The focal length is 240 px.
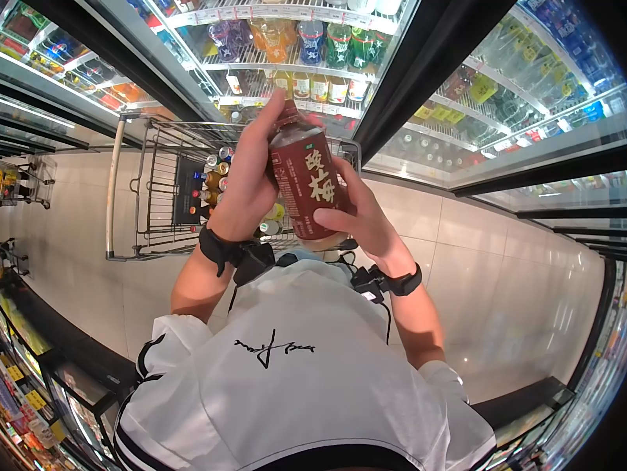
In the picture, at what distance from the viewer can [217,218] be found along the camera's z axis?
0.835 ft

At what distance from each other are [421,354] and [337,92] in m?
0.89

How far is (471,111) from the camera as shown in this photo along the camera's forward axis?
65.8cm

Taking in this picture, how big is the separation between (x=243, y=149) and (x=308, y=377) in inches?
9.05

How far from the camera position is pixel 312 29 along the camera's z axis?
476 mm

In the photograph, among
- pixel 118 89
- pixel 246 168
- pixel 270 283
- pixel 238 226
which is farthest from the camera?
pixel 118 89

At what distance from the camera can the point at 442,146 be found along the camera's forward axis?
1123mm

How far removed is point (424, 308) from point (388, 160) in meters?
0.92

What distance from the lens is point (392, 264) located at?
0.30 m

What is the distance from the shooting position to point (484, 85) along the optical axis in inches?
21.78

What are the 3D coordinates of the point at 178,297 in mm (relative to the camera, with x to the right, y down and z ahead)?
(-195, 94, 304)

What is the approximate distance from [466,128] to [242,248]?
110.8cm

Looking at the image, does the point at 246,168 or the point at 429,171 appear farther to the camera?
the point at 429,171

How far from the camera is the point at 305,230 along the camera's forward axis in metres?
0.27

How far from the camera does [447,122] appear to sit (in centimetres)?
88.7

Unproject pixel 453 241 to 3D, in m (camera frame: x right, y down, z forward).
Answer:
(0.987, 0.047, 1.488)

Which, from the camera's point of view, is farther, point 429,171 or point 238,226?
point 429,171

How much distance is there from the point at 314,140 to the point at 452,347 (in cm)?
206.1

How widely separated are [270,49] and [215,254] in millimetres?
677

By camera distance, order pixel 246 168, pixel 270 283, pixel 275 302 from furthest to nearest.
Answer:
pixel 270 283 > pixel 275 302 > pixel 246 168

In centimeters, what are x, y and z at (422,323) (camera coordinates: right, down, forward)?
(18.0, 14.2, 34.4)

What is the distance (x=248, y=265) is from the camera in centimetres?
27.3
